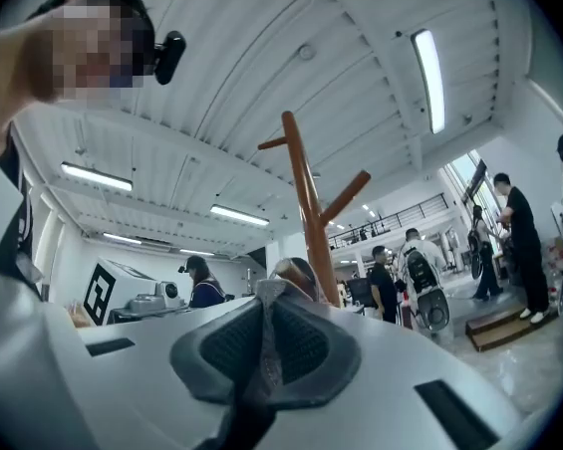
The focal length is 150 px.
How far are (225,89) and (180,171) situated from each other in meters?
1.41

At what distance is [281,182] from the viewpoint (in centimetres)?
240.2

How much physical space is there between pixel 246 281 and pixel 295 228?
8.993 feet

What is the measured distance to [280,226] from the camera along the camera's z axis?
14.175 ft

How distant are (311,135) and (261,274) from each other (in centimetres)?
444.1

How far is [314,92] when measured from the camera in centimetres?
117.5

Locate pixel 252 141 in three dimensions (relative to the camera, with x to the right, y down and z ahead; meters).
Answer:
(-0.347, -1.024, 1.682)

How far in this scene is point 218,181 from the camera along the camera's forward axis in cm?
228.0

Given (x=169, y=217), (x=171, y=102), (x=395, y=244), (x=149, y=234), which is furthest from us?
(x=395, y=244)

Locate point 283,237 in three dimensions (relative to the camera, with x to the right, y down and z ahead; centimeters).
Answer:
(5.8, 35.5, 426.7)

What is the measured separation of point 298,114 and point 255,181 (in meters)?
1.09

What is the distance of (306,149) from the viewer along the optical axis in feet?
6.21

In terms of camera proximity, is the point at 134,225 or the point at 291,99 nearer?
the point at 291,99

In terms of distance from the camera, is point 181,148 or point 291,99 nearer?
point 291,99

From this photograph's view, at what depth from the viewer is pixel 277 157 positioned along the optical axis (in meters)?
1.98

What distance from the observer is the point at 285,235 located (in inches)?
169.23

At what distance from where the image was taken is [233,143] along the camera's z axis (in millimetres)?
1664

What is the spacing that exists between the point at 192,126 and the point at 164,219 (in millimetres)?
2820

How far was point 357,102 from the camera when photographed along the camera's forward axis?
126.4 cm

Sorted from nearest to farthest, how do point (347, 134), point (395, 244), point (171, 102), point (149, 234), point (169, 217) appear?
point (171, 102) < point (347, 134) < point (169, 217) < point (149, 234) < point (395, 244)

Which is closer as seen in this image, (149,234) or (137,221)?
(137,221)

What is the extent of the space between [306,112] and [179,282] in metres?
5.54

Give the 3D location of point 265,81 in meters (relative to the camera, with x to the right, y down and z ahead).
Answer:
(-0.126, -1.305, 1.040)
